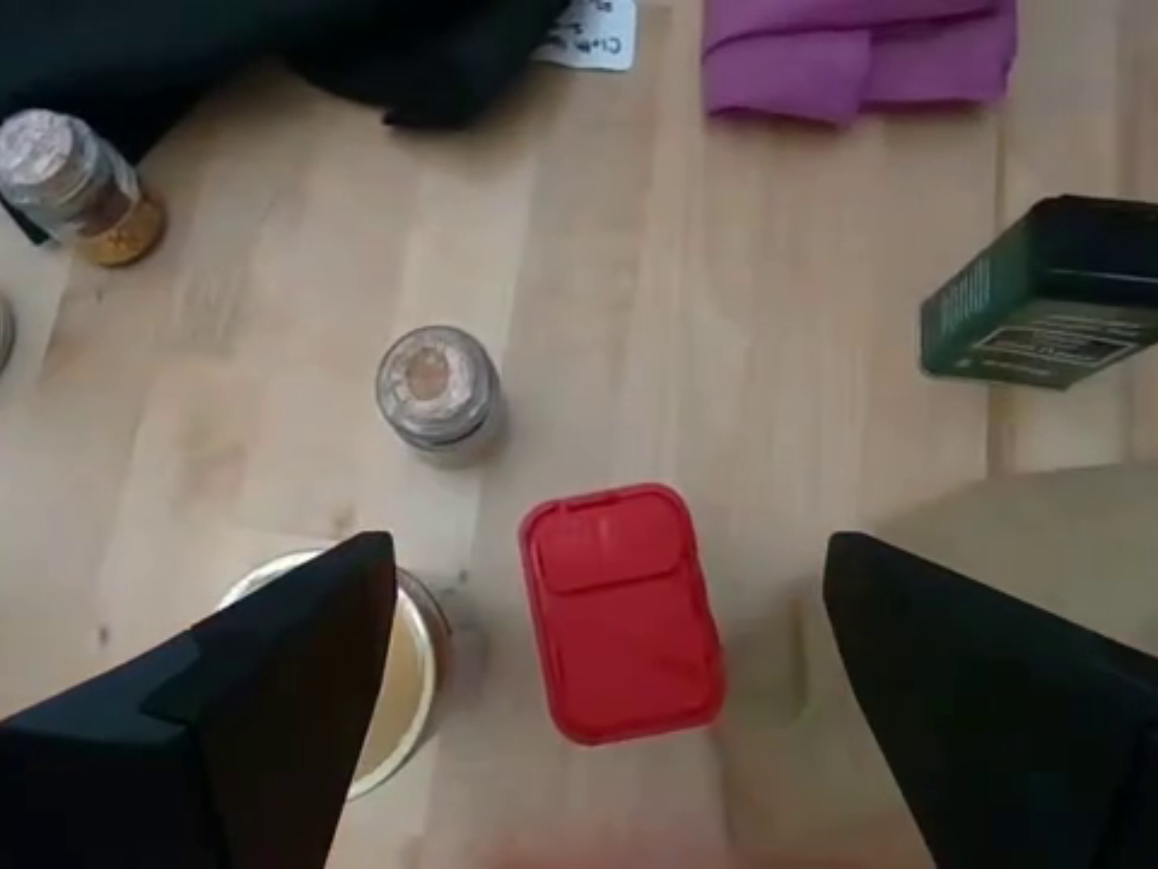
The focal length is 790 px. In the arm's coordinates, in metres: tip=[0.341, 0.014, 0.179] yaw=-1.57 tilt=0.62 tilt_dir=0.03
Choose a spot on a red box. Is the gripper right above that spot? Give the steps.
Red box: at (633, 672)
Going straight down, the gripper lands at: (582, 618)
Error right in the picture ≈ 0.013 m
Error up in the picture ≈ -0.014 m
Picture right, in the arm's axes = (cos(yaw), sin(yaw)) = (cos(-1.57), sin(-1.57)) = (0.001, -1.000)
Picture up, in the arm's axes = (-sin(yaw), cos(yaw)) = (1.000, 0.001)
Move = error right × picture right + error up × picture up = 0.013 × (0.001, -1.000) + (-0.014) × (1.000, 0.001) = (-0.014, -0.013) m
Target = tip + move = (0.341, 0.014) + (-0.014, -0.013) = (0.327, 0.001) m
Distance to move = √((-0.014)² + (-0.013)²) = 0.019 m
Lined up (within 0.02 m)? 0.019 < 0.02, so yes
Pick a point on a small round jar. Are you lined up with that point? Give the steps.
Small round jar: at (440, 382)
Going straight down, the gripper lands at: (582, 618)
Error right in the picture ≈ -0.043 m
Error up in the picture ≈ 0.075 m
Picture right, in the arm's axes = (cos(yaw), sin(yaw)) = (cos(-1.57), sin(-1.57)) = (0.001, -1.000)
Picture up, in the arm's axes = (-sin(yaw), cos(yaw)) = (1.000, 0.001)
Move = error right × picture right + error up × picture up = -0.043 × (0.001, -1.000) + 0.075 × (1.000, 0.001) = (0.075, 0.043) m
Target = tip + move = (0.341, 0.014) + (0.075, 0.043) = (0.416, 0.057) m
Distance to move = √(0.075² + 0.043²) = 0.086 m
Lined up (within 0.02 m)? 0.086 ≥ 0.02, so no
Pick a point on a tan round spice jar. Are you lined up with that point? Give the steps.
Tan round spice jar: at (63, 177)
Going straight down, the gripper lands at: (582, 618)
Error right in the picture ≈ -0.180 m
Error up in the picture ≈ 0.154 m
Picture right, in the arm's axes = (cos(yaw), sin(yaw)) = (cos(-1.57), sin(-1.57)) = (0.001, -1.000)
Picture up, in the arm's axes = (-sin(yaw), cos(yaw)) = (1.000, 0.001)
Move = error right × picture right + error up × picture up = -0.180 × (0.001, -1.000) + 0.154 × (1.000, 0.001) = (0.154, 0.180) m
Target = tip + move = (0.341, 0.014) + (0.154, 0.180) = (0.495, 0.194) m
Distance to move = √(0.154² + 0.180²) = 0.237 m
Lined up (within 0.02 m)? 0.237 ≥ 0.02, so no
